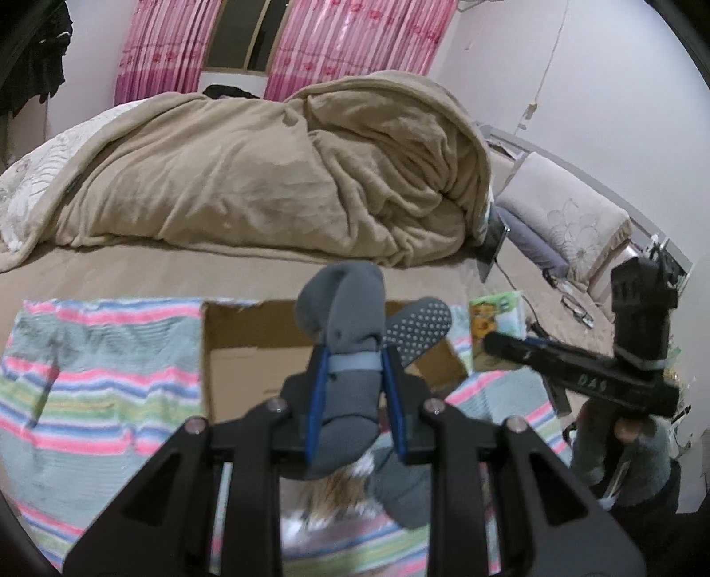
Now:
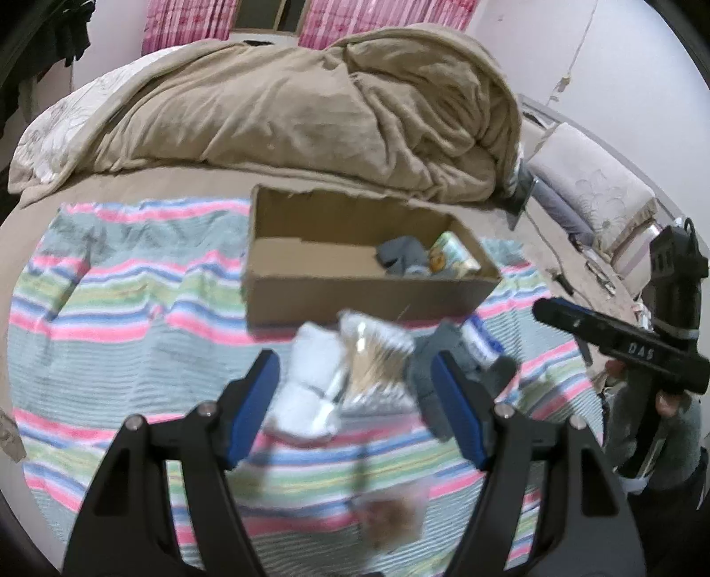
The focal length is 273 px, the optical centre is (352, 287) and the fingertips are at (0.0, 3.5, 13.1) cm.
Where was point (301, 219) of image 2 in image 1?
[255, 328]
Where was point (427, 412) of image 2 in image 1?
[392, 510]
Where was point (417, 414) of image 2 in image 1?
[383, 513]
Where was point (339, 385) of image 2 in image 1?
[303, 508]
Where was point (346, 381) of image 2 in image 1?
[309, 504]
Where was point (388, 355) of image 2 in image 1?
[347, 480]
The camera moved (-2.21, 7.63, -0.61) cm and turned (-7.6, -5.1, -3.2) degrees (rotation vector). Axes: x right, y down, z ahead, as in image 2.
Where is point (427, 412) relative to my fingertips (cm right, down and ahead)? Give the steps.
In image 1: (392, 510)
Lens distortion: too large to triangulate
Depth by eye ≈ 23.1 cm
Right of the camera ≈ 7.1 cm
Down from the camera ≈ 11.8 cm
From the fingertips = (right, down, depth) - fingertips = (7.1, 11.8, 23.1) - (0.0, 3.5, 13.1) = (7.1, 8.3, 10.0) cm
Would the fingertips close on that exact spot? no
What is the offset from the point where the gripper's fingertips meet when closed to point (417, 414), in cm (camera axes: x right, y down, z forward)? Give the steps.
In image 1: (383, 513)
Lens distortion: too large to triangulate
Depth by eye ≈ 22.9 cm
Right of the camera ≈ 6.0 cm
Down from the camera ≈ 11.8 cm
From the fingertips = (right, down, depth) - fingertips = (6.0, 11.8, 22.9) - (0.0, 3.5, 13.1) = (6.0, 8.3, 9.8) cm
Would the fingertips close on that exact spot? no
